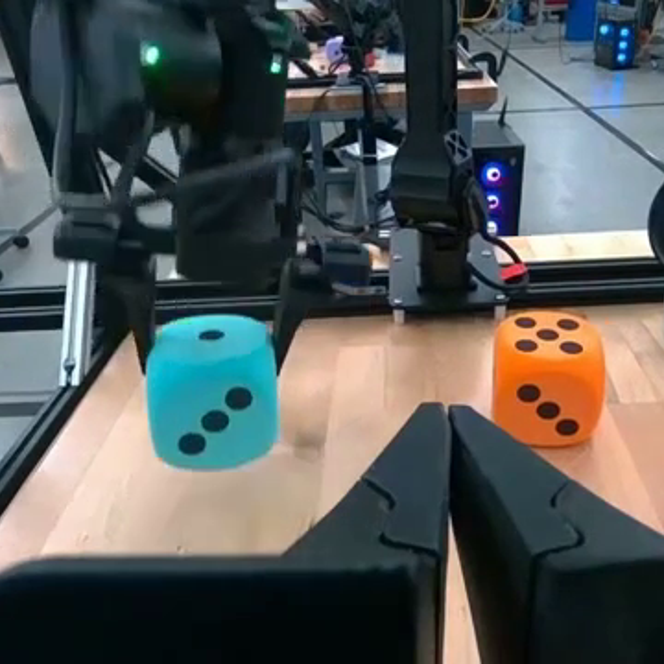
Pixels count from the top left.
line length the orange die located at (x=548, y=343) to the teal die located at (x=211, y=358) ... 0.242m
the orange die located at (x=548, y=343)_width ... 0.079m
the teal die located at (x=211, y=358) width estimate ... 0.078m
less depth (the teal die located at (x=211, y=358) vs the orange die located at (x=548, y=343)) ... the teal die
